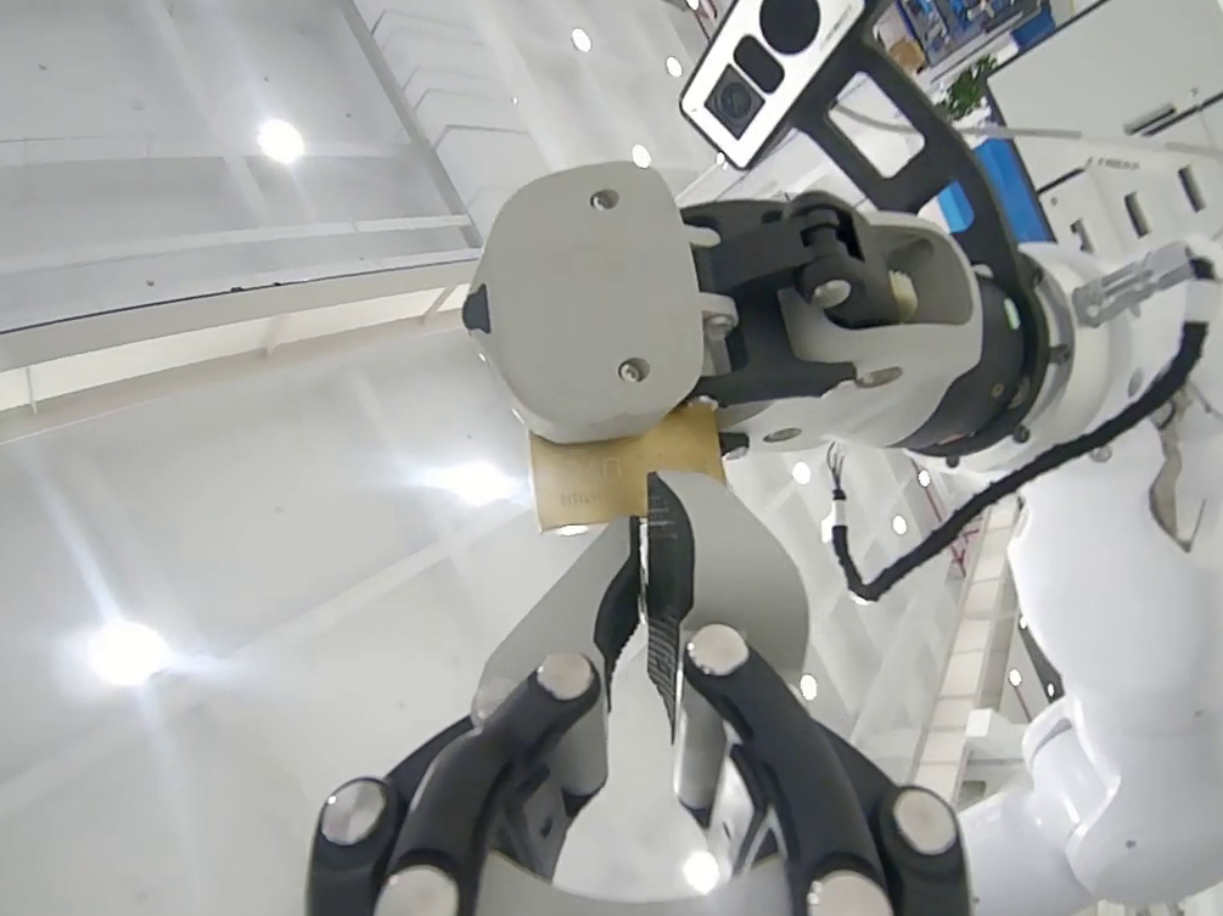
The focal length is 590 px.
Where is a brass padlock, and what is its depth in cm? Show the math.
Position in the image: (621, 478)
Edges: (533, 485), (720, 451)
Size in pixels = √((720 - 533)² + (485 - 451)²) = 190 px
Real size ≈ 4.2 cm
Distance = focal length · real size / size in pixels = 590 · 4.2 / 190 = 13.0 cm
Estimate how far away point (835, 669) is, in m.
5.166
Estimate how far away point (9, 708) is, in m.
2.416
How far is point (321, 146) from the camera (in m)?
3.750
